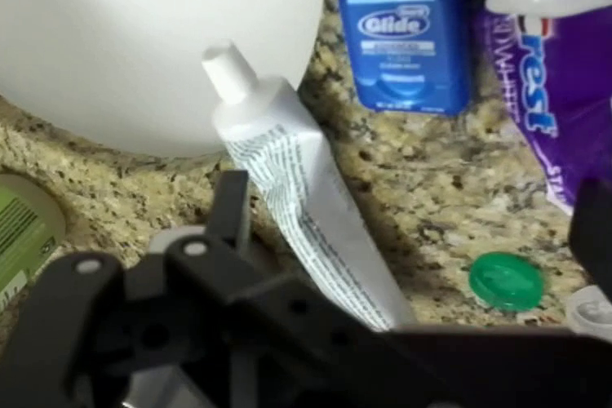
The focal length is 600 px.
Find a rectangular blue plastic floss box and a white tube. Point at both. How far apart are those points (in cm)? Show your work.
Rectangular blue plastic floss box: at (401, 6), depth ≈ 18.9 cm
White tube: at (271, 134), depth ≈ 23.8 cm
Offset in the image plane ≈ 6.0 cm
Depth offset = 23.8 − 18.9 = 4.9 cm
Distance = √(offset in the image plane² + depth offset²) = √(6.0² + 4.9²) = 7.7 cm
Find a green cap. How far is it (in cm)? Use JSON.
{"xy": [507, 285], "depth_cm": 27.4}
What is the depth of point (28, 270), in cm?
39.3
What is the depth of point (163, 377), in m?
0.266
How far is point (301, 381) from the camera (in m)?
0.082
